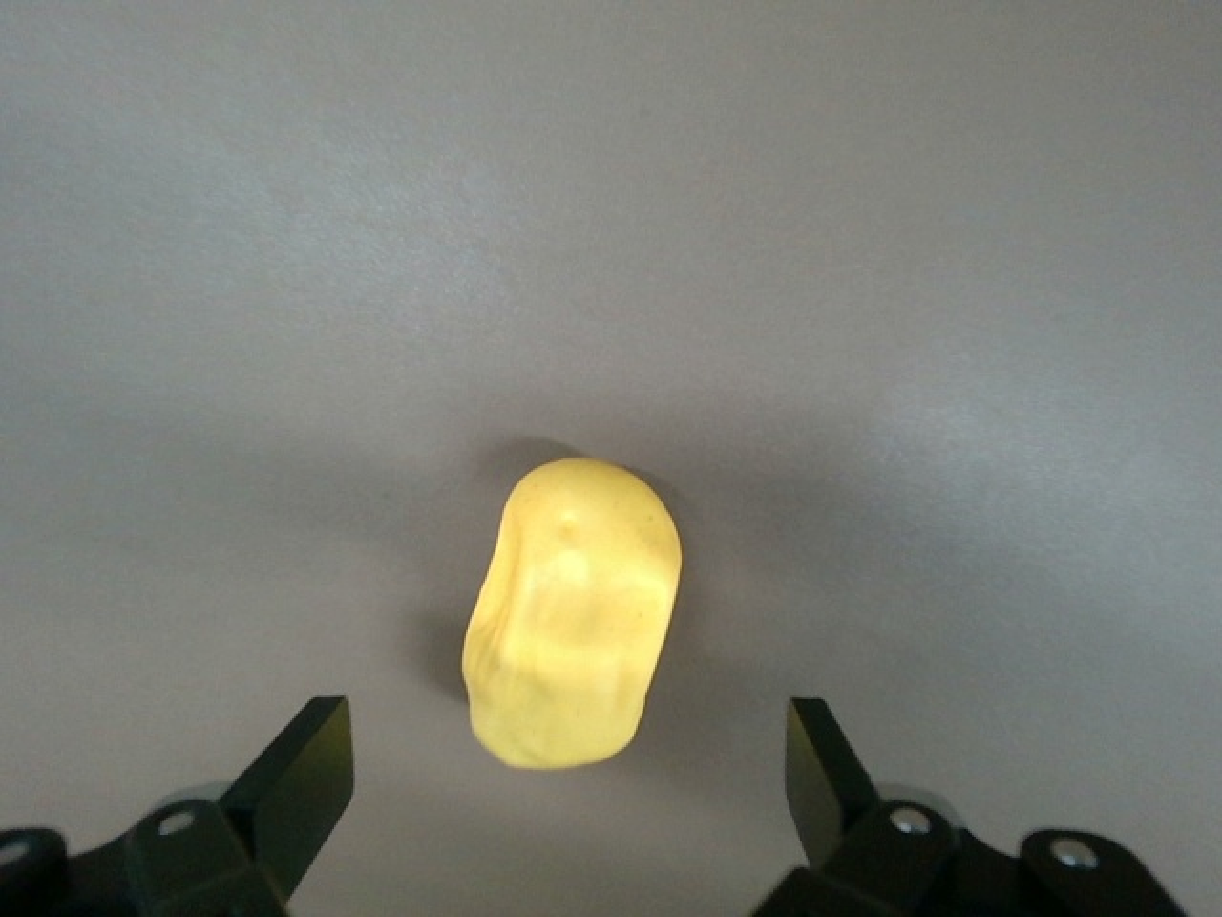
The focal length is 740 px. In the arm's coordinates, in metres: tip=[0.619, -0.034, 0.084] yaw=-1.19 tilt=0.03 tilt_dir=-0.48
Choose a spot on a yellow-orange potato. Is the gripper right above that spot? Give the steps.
Yellow-orange potato: at (571, 612)
Spot straight below the gripper: (573, 720)
Gap right in the image ≈ 0.001 m
Gap up in the image ≈ 0.027 m
Image right, in the arm's axes = (cos(yaw), sin(yaw)) = (cos(-1.19), sin(-1.19)) = (0.372, -0.928)
Image up, in the arm's axes = (-sin(yaw), cos(yaw)) = (0.928, 0.372)
Move = gap right * image right + gap up * image up = 0.001 * (0.372, -0.928) + 0.027 * (0.928, 0.372) = (0.025, 0.009) m
New position = tip + move = (0.619, -0.034) + (0.025, 0.009) = (0.644, -0.025) m
Length of the move = sqrt(0.025^2 + 0.009^2) = 0.027 m
Lined up (within 0.02 m)? 0.027 >= 0.02, so no
